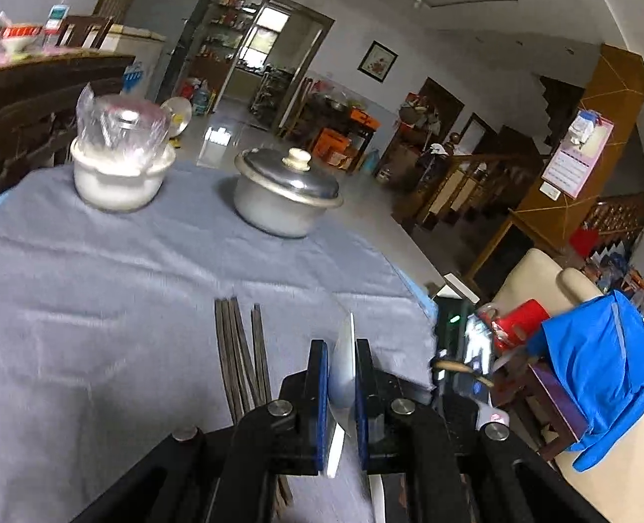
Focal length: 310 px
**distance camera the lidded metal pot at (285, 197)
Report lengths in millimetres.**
491 millimetres

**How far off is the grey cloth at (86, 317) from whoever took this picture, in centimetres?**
23.9 centimetres

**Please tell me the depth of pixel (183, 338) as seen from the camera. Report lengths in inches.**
11.3 inches

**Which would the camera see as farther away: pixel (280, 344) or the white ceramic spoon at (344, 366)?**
pixel (280, 344)

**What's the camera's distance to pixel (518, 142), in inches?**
181.6 inches

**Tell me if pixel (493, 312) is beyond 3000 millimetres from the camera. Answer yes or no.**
no

